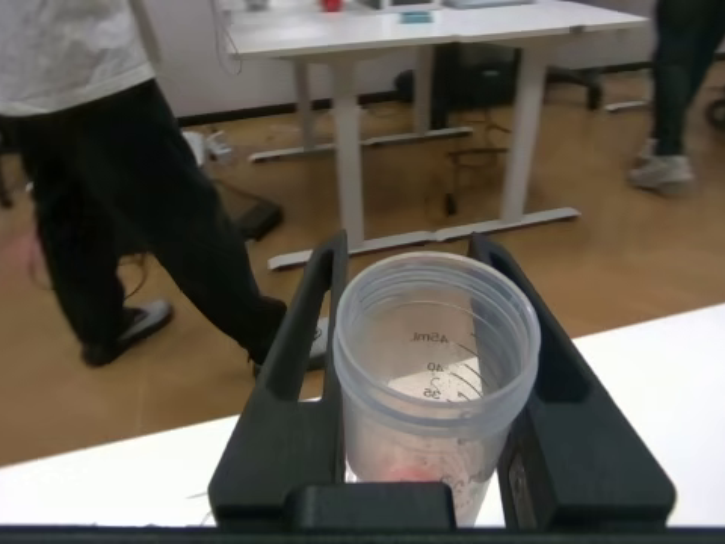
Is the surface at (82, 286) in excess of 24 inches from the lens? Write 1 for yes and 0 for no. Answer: 1
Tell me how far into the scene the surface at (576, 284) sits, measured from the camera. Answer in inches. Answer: around 60.7 inches
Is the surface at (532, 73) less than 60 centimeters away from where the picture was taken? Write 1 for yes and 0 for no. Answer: 0
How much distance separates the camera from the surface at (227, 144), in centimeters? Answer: around 244.4 centimeters
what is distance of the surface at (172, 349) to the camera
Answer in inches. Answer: around 54.4 inches
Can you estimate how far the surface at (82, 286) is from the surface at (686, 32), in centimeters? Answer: around 223.3 centimeters
